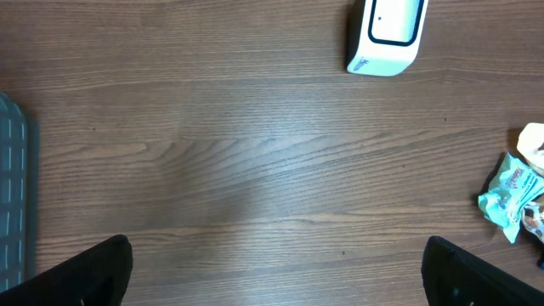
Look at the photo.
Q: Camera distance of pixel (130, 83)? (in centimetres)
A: 39.9 centimetres
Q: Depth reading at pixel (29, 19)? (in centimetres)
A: 38.7 centimetres
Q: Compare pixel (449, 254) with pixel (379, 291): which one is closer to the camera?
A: Pixel (449, 254)
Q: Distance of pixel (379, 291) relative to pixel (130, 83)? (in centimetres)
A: 49.1 centimetres
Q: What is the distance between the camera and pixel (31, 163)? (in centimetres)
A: 37.6 centimetres
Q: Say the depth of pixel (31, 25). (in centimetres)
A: 38.7 centimetres
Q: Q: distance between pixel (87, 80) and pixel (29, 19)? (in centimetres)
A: 11.6 centimetres
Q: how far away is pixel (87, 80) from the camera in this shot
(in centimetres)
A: 39.2 centimetres
